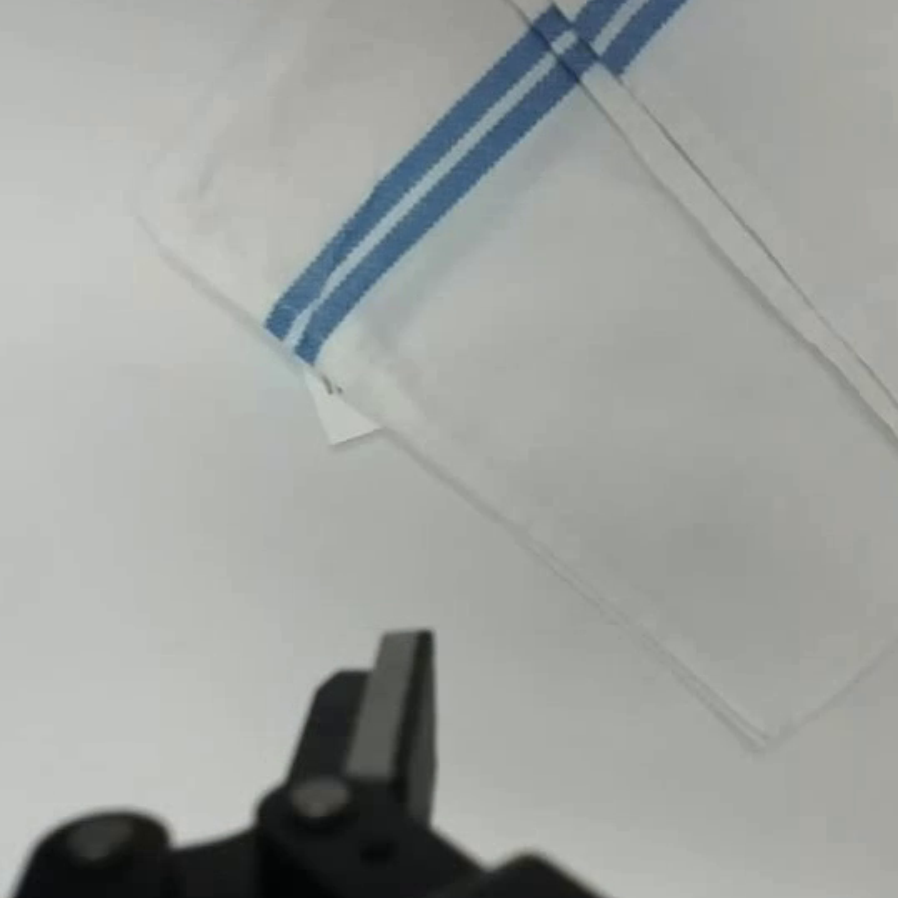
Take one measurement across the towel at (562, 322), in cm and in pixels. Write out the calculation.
Physical size ≈ 13.6 cm
Endpoints: (438, 472), (671, 191)
Size in pixels = √((671 − 438)² + (472 − 191)²) = 365 px
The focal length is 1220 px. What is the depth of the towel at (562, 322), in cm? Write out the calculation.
Distance from the camera = focal length × physical size ÷ size in pixels = 1220 × 13.6 ÷ 365 = 45.5 cm
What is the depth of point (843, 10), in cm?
41.8
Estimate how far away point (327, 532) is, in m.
0.48
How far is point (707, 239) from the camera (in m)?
0.44
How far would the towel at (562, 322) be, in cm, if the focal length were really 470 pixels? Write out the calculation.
Distance from the camera = focal length × physical size ÷ size in pixels = 470 × 13.6 ÷ 365 = 17.5 cm
